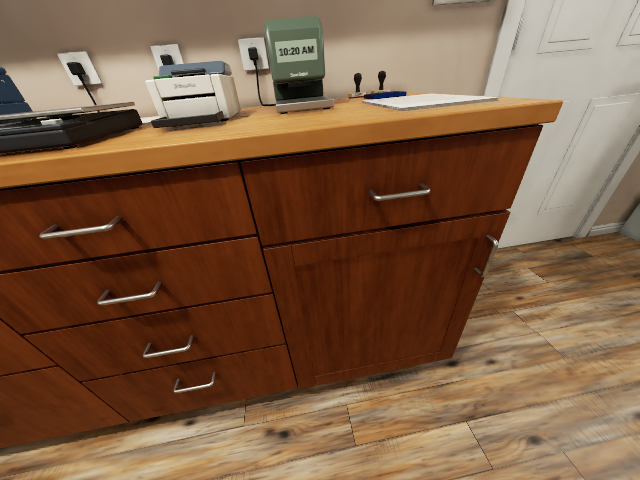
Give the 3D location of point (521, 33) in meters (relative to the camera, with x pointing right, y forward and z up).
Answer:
(0.747, 0.887, 0.765)

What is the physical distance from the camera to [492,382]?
0.870 metres

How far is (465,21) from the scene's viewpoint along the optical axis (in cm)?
84.2

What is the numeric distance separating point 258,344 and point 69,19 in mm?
1084

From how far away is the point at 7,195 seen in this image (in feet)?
1.200

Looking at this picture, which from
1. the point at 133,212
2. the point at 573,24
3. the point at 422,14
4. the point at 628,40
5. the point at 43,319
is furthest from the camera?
the point at 628,40

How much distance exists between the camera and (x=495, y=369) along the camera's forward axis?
2.973ft

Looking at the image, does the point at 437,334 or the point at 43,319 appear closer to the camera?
the point at 43,319

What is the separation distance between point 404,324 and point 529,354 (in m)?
0.657

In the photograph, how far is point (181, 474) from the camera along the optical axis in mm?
728

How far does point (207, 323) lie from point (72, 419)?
0.577 metres

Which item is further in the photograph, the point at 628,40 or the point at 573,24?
the point at 628,40

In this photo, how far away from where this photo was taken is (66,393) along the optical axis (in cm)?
63.8

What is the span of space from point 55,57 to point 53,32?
0.065 m

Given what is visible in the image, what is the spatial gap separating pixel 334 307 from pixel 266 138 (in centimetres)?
42.9

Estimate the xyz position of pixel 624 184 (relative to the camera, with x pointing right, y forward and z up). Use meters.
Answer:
(1.724, 1.356, 0.314)

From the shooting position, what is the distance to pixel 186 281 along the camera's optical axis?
0.502 meters

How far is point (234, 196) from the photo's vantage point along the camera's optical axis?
16.54 inches

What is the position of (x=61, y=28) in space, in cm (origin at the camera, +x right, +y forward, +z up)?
(-76.0, 70.4, 62.2)

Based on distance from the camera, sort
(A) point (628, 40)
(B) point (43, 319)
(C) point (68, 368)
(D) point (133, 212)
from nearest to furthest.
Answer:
(D) point (133, 212) < (B) point (43, 319) < (C) point (68, 368) < (A) point (628, 40)

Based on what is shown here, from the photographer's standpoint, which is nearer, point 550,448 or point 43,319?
point 43,319

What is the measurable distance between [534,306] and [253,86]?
1.535 metres

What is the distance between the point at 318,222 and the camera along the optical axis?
0.474 metres
